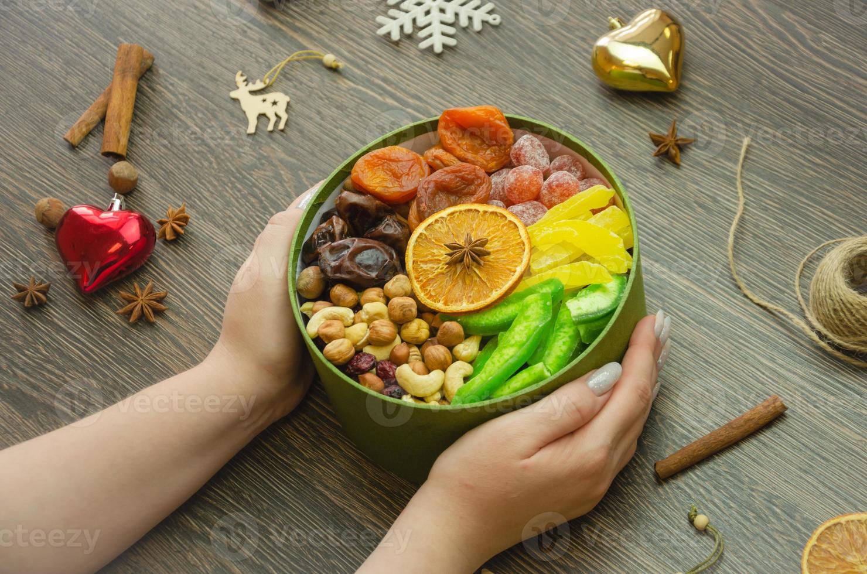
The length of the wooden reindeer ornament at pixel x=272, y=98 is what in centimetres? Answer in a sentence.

The maximum extent of the wooden reindeer ornament at pixel x=272, y=98 is roughly 7.4 cm.

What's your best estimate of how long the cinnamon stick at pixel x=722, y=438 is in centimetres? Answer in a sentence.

At its longest, the cinnamon stick at pixel x=722, y=438 measures roughly 8.0 cm.

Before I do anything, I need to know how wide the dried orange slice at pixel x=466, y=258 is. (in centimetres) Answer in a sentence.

The dried orange slice at pixel x=466, y=258 has a width of 6.8 cm.

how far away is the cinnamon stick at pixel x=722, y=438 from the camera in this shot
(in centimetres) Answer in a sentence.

The camera sees the cinnamon stick at pixel x=722, y=438 at a depth of 60.7 cm.

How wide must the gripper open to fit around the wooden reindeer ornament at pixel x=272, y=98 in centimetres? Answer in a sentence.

The breadth of the wooden reindeer ornament at pixel x=272, y=98 is about 4.7 cm.

